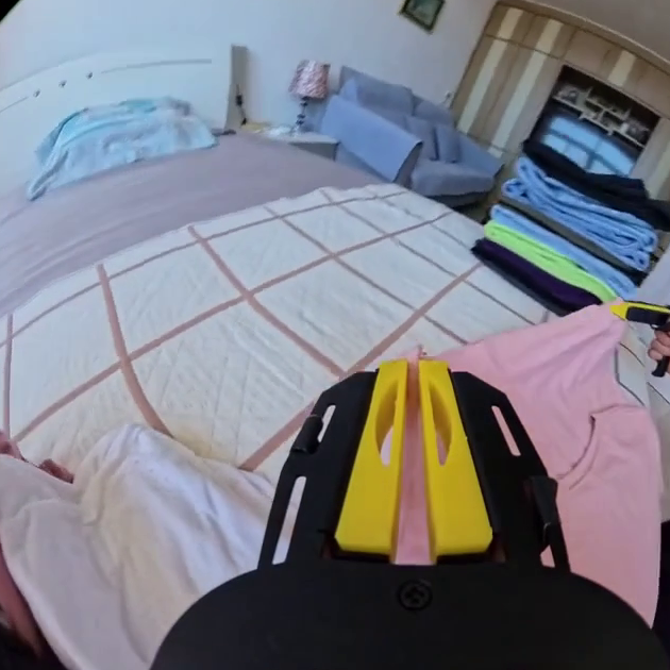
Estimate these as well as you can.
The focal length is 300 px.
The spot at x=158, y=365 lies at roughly 0.295 meters from the camera.
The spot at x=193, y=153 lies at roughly 0.920 meters from the camera.
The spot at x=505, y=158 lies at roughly 2.476 meters from the camera.
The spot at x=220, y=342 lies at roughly 0.330 meters from the camera.
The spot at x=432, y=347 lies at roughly 0.372 meters from the camera.
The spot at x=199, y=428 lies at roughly 0.253 meters from the camera.
